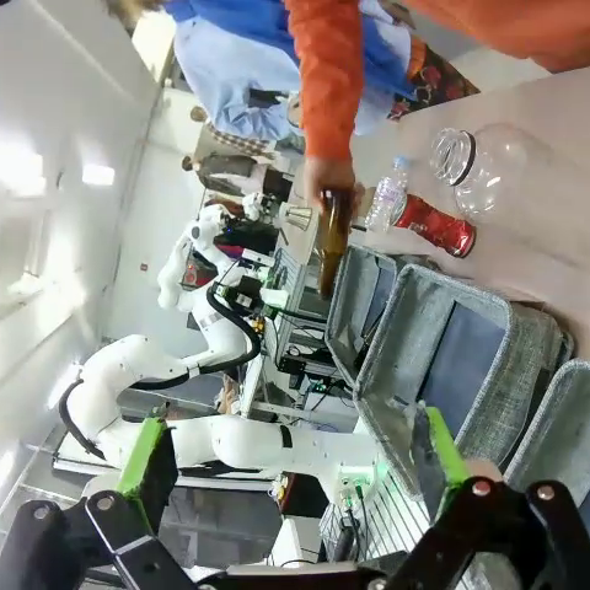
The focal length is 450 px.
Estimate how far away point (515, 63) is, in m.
1.59
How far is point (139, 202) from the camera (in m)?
4.98
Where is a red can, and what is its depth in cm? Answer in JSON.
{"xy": [452, 234], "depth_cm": 60.8}
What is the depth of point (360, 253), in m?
0.91
